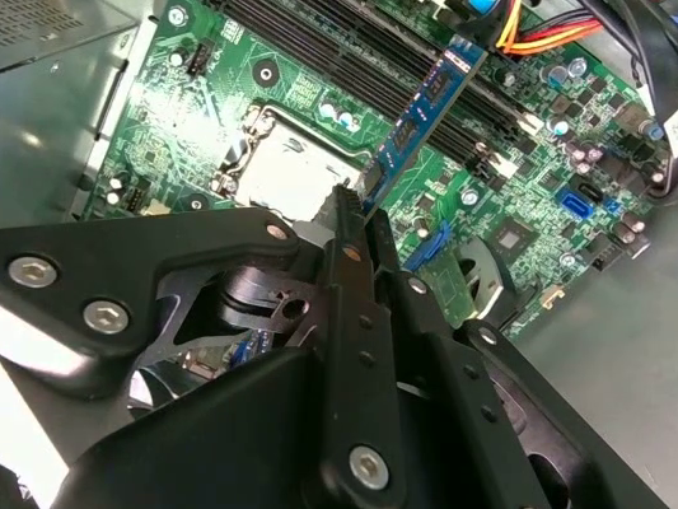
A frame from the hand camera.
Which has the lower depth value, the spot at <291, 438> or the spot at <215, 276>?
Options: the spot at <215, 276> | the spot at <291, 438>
the spot at <291, 438>
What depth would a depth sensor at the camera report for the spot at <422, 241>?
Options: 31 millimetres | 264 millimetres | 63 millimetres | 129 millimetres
264 millimetres
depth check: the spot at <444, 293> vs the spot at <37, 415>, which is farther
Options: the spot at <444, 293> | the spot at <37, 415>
the spot at <444, 293>
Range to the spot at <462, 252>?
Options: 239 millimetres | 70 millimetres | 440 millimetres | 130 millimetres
239 millimetres
